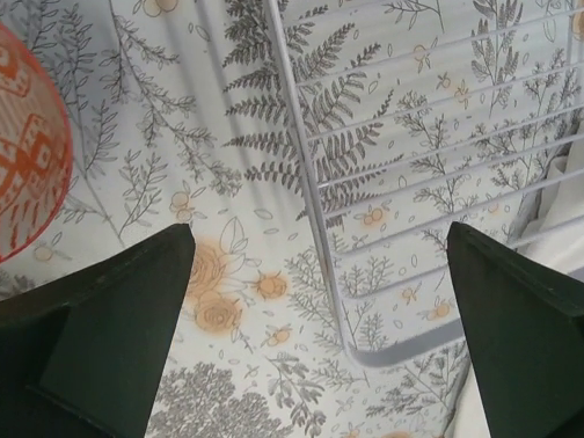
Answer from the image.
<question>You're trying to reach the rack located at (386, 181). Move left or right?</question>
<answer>Right</answer>
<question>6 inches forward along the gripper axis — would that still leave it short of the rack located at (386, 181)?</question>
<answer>No</answer>
